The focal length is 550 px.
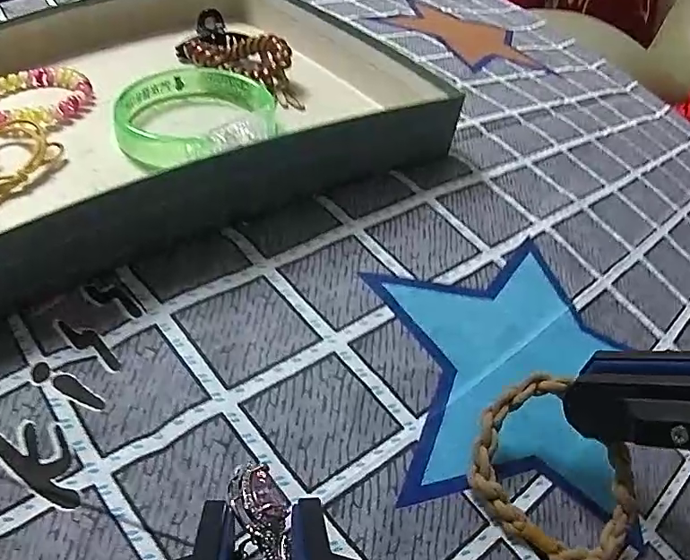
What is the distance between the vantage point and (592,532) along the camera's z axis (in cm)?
15.2

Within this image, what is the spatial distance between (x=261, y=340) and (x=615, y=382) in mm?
110

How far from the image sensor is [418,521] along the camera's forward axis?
5.70 inches

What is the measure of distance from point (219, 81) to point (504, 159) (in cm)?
15.5

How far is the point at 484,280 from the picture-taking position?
22.0 centimetres

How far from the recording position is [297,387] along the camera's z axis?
0.168m

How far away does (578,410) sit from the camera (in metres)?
0.148

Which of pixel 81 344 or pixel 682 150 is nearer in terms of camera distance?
pixel 81 344

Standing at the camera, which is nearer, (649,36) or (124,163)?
(124,163)

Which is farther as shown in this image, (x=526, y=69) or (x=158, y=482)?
(x=526, y=69)

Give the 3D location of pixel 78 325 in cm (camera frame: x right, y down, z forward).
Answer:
(-8.7, 1.3, 16.7)

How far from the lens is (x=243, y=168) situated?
7.71 inches

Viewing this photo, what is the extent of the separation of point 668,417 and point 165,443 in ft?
0.448

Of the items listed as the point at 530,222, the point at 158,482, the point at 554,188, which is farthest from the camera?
the point at 554,188

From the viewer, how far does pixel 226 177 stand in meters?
0.194

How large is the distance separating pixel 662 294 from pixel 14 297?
28.1 centimetres

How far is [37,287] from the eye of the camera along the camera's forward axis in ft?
0.543

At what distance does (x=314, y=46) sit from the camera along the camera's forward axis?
1.075 ft

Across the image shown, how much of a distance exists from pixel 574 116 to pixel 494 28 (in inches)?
6.33

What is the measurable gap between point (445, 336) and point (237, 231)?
8.8 cm

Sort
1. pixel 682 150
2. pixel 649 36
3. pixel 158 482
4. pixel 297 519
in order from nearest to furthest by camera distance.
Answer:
pixel 297 519 < pixel 158 482 < pixel 682 150 < pixel 649 36

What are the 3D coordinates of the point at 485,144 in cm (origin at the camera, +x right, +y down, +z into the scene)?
(7.9, -7.7, 29.8)

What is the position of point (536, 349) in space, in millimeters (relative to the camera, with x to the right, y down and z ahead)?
(72, 24, 199)
